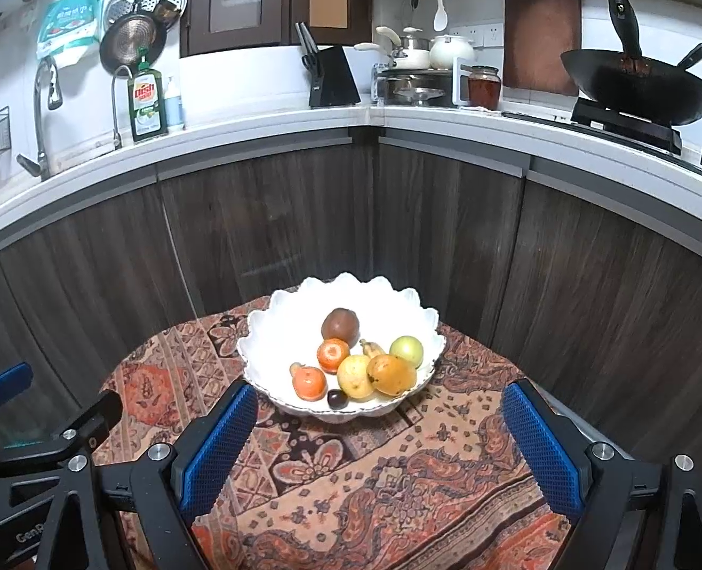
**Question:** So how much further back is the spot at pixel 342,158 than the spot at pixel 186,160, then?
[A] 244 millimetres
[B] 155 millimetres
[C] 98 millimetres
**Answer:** B

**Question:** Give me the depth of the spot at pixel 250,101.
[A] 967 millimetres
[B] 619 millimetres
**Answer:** A

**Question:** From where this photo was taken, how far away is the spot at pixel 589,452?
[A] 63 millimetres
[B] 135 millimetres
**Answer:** A

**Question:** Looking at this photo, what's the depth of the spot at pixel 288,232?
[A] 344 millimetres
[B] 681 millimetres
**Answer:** B

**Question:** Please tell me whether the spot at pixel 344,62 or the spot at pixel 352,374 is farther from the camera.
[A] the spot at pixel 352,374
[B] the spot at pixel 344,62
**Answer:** B

